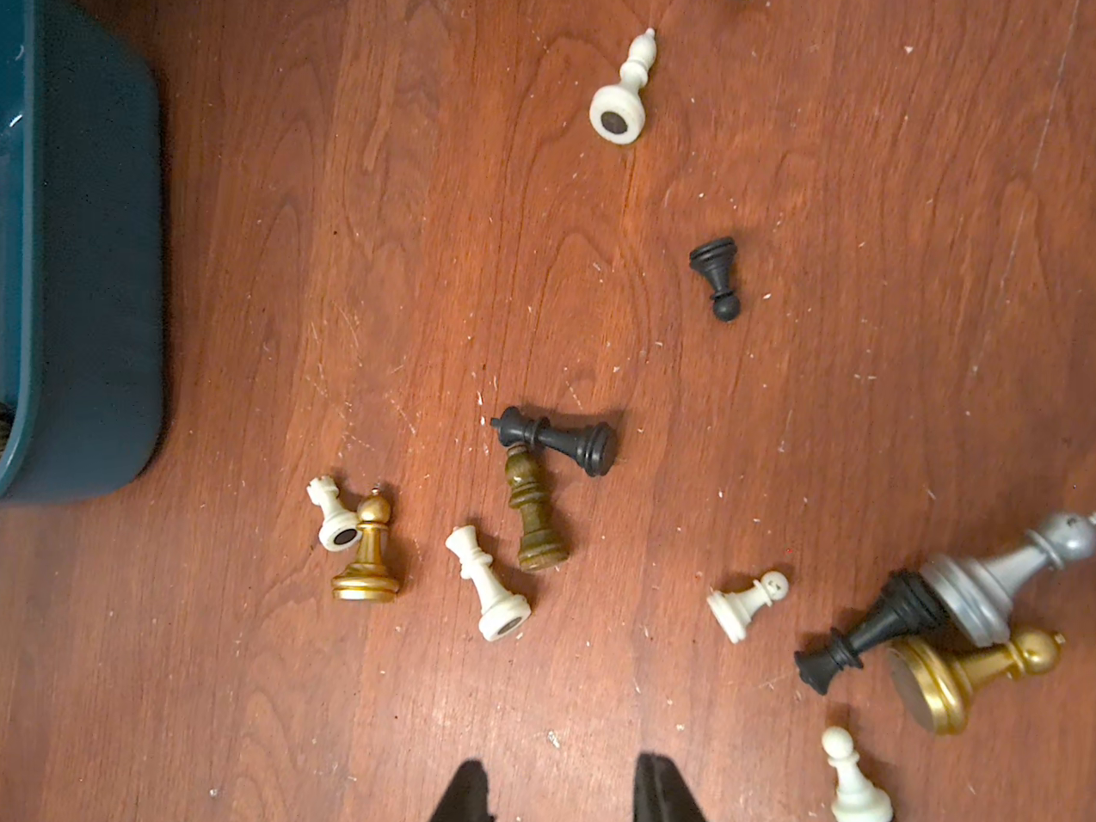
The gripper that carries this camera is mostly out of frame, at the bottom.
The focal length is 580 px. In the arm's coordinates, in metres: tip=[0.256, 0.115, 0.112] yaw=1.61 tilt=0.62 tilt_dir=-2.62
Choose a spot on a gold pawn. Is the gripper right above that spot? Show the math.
Gold pawn: pixel (366, 580)
Going straight down, the gripper lands at: (675, 655)
Offset right in the image ≈ -0.112 m
Offset up in the image ≈ 0.020 m
Image right, in the arm's axes = (cos(yaw), sin(yaw)) = (cos(1.61), sin(1.61)) = (-0.039, 0.999)
Image up, in the arm's axes = (-sin(yaw), cos(yaw)) = (-0.999, -0.039)
Move = offset right × image right + offset up × image up = -0.112 × (-0.039, 0.999) + 0.020 × (-0.999, -0.039) = (-0.016, -0.113) m
Target = tip + move = (0.256, 0.115) + (-0.016, -0.113) = (0.240, 0.002) m
Length of the move = √((-0.016)² + (-0.113)²) = 0.114 m
Lined up (within 0.02 m)? 0.114 ≥ 0.02, so no
